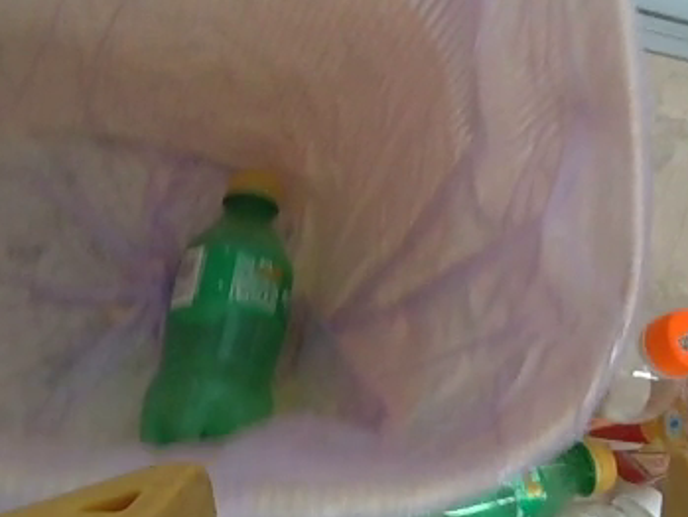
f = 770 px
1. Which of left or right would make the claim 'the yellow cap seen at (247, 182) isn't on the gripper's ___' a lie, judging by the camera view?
left
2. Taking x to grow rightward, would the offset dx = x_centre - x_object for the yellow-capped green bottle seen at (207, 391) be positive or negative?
positive
